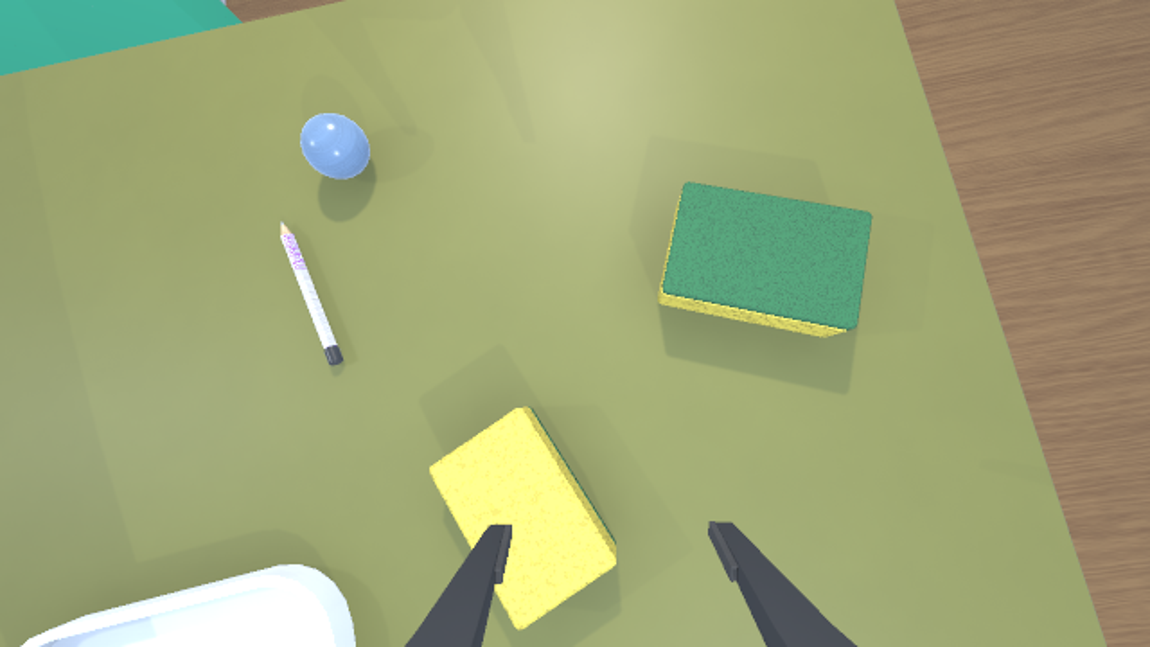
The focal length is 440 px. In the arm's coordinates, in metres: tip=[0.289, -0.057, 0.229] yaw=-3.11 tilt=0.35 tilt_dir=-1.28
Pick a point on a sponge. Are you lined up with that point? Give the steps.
Sponge: at (536, 507)
Where the gripper would land: (613, 460)
Error right in the image ≈ -0.043 m
Error up in the image ≈ -0.022 m
Image right, in the arm's axes = (cos(yaw), sin(yaw)) = (cos(-3.11), sin(-3.11)) = (-1.000, -0.032)
Image up, in the arm's axes = (-sin(yaw), cos(yaw)) = (0.032, -1.000)
Move = error right × image right + error up × image up = -0.043 × (-1.000, -0.032) + (-0.022) × (0.032, -1.000) = (0.042, 0.023) m
Goal = tip + move = (0.289, -0.057) + (0.042, 0.023) = (0.331, -0.034) m
Distance to move = √(0.042² + 0.023²) = 0.048 m
Lined up (within 0.02 m)? 0.048 ≥ 0.02, so no
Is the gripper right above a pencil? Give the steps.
Pencil: at (311, 297)
Where the gripper would land: (613, 460)
Error right in the image ≈ -0.206 m
Error up in the image ≈ 0.110 m
Image right, in the arm's axes = (cos(yaw), sin(yaw)) = (cos(-3.11), sin(-3.11)) = (-1.000, -0.032)
Image up, in the arm's axes = (-sin(yaw), cos(yaw)) = (0.032, -1.000)
Move = error right × image right + error up × image up = -0.206 × (-1.000, -0.032) + 0.110 × (0.032, -1.000) = (0.210, -0.103) m
Goal = tip + move = (0.289, -0.057) + (0.210, -0.103) = (0.499, -0.160) m
Distance to move = √(0.210² + (-0.103)²) = 0.234 m
Lined up (within 0.02 m)? 0.234 ≥ 0.02, so no
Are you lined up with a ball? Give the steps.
Ball: at (335, 146)
Where the gripper would land: (613, 460)
Error right in the image ≈ -0.178 m
Error up in the image ≈ 0.205 m
Image right, in the arm's axes = (cos(yaw), sin(yaw)) = (cos(-3.11), sin(-3.11)) = (-1.000, -0.032)
Image up, in the arm's axes = (-sin(yaw), cos(yaw)) = (0.032, -1.000)
Move = error right × image right + error up × image up = -0.178 × (-1.000, -0.032) + 0.205 × (0.032, -1.000) = (0.185, -0.199) m
Goal = tip + move = (0.289, -0.057) + (0.185, -0.199) = (0.474, -0.256) m
Distance to move = √(0.185² + (-0.199)²) = 0.272 m
Lined up (within 0.02 m)? 0.272 ≥ 0.02, so no
